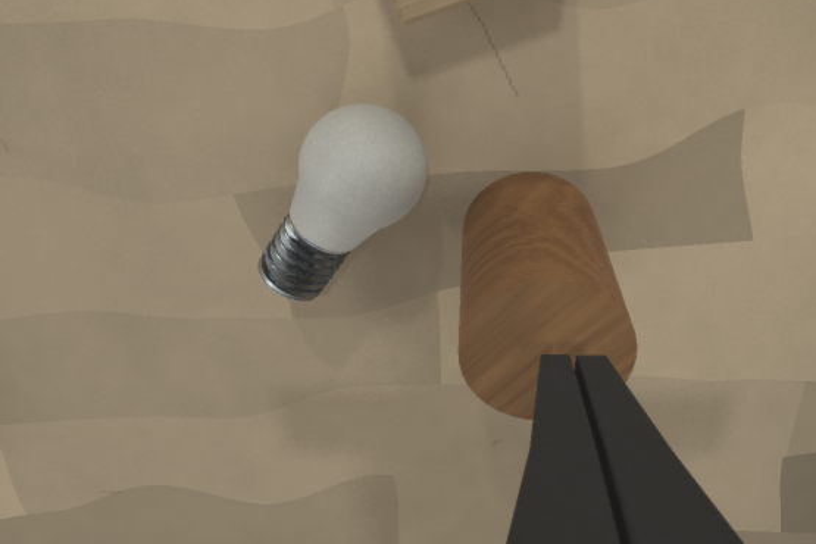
Q: Should the TCP slide left or right to align with the bulb?
A: left
Q: Say how far the tool tip is from the cylinder. Answer in inches.
A: 0.6 in
Q: If I want the jaws centered on the bulb vertically in the wrist view, how far up or down do I go? Answer in inches.
A: 0.6 in up
Q: Is my end effector aligned on point (697, 200) inside 0.8 in? True or false?
A: false
Q: How far does the bulb lie from the point of view of this shot? Answer in inches.
A: 5.1 in
Q: What is the remaining forward travel for the fingers to reach point (697, 200)? Answer in inches.
A: 2.4 in
